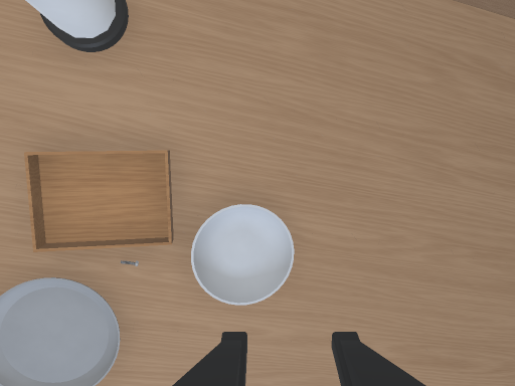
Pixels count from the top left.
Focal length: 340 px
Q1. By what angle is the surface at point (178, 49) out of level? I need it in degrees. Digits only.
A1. 0

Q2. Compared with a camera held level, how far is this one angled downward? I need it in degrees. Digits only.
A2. 79

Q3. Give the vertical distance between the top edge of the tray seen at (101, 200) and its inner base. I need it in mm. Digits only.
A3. 25

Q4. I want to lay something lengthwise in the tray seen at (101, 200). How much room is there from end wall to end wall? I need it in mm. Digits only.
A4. 146

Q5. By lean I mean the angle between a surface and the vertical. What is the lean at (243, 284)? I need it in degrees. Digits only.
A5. 52

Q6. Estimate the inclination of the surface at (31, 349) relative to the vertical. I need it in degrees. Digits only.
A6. 90

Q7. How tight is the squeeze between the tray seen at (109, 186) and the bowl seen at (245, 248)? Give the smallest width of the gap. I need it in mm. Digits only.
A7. 25

